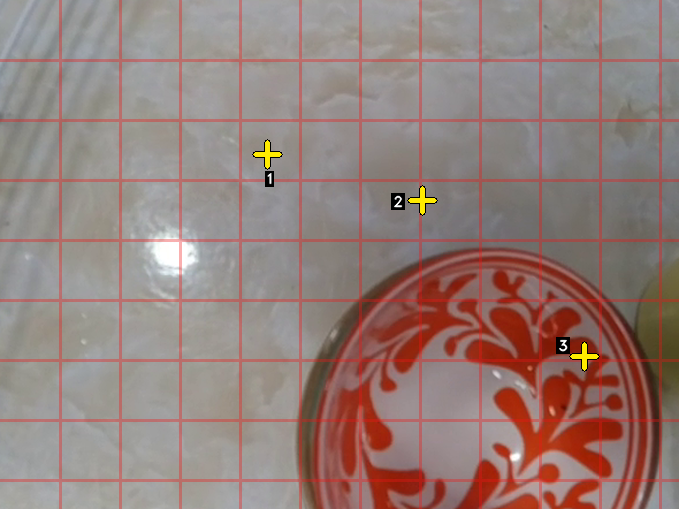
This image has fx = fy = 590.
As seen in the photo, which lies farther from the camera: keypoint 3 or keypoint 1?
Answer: keypoint 1
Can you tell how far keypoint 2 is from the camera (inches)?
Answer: 9.8
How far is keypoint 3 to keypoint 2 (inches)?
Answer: 3.8
